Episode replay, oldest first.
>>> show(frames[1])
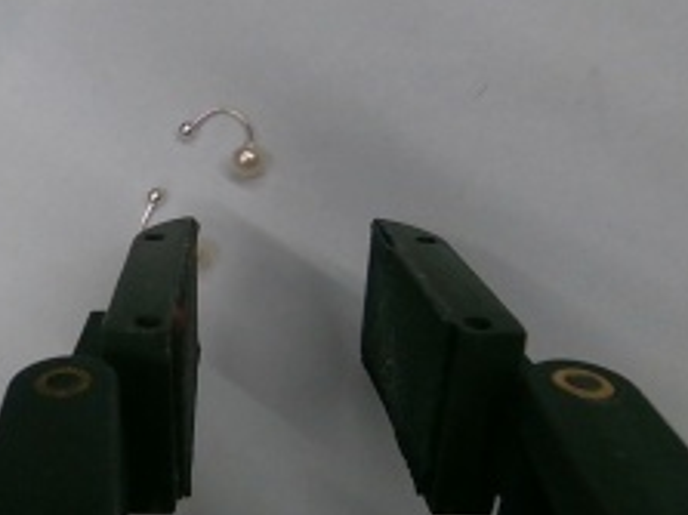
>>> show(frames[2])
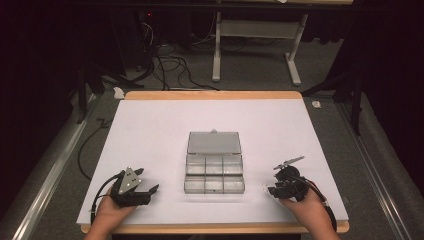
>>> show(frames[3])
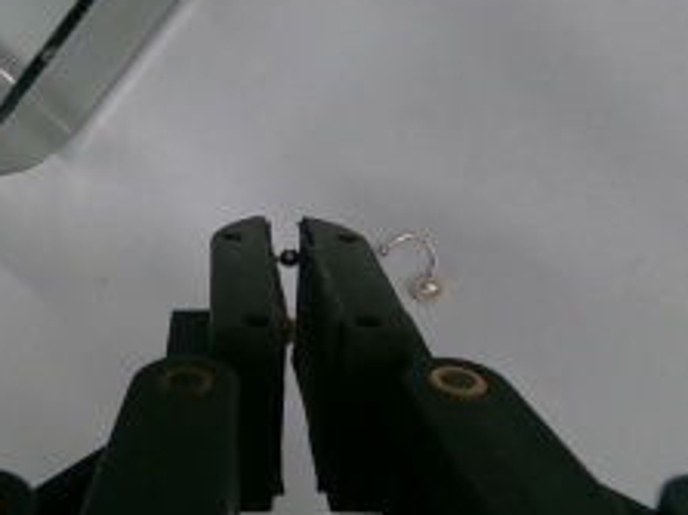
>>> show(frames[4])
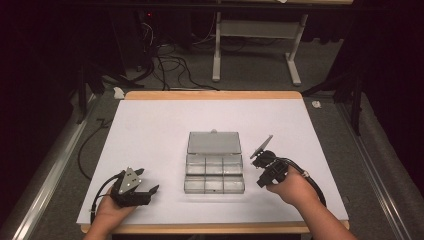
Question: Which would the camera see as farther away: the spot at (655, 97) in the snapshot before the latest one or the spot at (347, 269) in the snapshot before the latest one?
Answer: the spot at (655, 97) in the snapshot before the latest one

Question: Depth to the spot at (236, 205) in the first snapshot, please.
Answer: 12.1 centimeters

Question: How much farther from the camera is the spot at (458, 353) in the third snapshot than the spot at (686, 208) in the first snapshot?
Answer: 2.5 centimeters

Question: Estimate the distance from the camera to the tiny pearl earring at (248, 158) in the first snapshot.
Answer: 12.2 centimeters

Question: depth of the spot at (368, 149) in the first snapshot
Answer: 12.4 centimeters

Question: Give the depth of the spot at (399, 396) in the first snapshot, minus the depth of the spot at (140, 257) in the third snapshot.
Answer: -5.2 centimeters

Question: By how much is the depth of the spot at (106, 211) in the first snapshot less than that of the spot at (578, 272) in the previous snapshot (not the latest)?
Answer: 3.6 centimeters

